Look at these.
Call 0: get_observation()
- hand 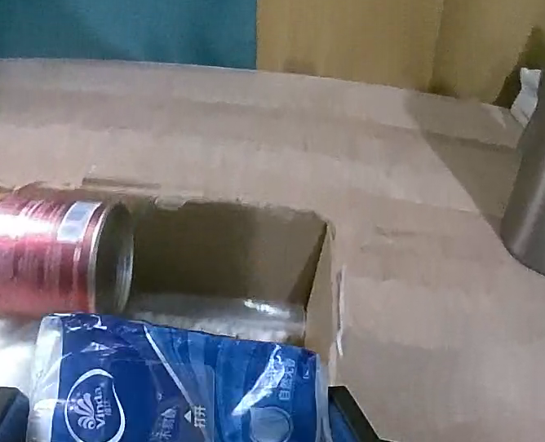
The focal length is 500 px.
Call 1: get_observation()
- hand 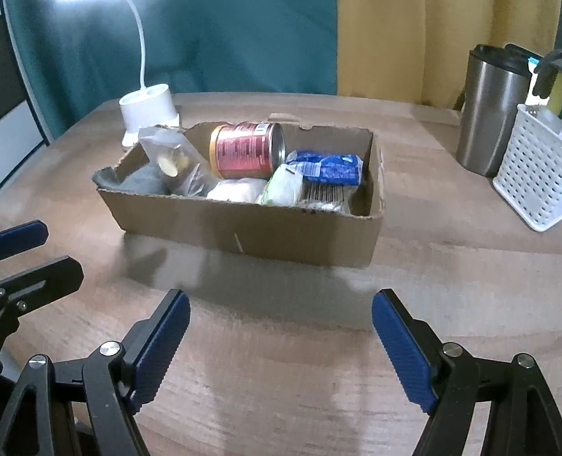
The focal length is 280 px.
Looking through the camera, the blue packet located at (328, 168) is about 0.236 m away.
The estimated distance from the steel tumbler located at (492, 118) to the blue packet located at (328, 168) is 0.225 m.
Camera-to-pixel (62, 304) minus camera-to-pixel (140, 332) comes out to 0.136 m.
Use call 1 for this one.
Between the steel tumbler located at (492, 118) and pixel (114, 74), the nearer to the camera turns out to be the steel tumbler located at (492, 118).
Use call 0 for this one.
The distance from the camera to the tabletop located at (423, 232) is 0.316 m.
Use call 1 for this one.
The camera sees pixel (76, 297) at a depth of 0.226 m.
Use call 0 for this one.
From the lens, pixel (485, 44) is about 0.425 m away.
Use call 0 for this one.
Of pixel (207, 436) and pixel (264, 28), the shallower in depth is pixel (207, 436).
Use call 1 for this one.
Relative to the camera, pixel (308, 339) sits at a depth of 0.196 m.
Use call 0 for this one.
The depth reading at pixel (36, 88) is 0.415 m.
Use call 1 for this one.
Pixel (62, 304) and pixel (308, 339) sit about 0.248 m from each other.
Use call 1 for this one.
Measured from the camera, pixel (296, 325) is 0.205 m away.
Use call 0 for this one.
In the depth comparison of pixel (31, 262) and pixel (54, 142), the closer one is pixel (31, 262).
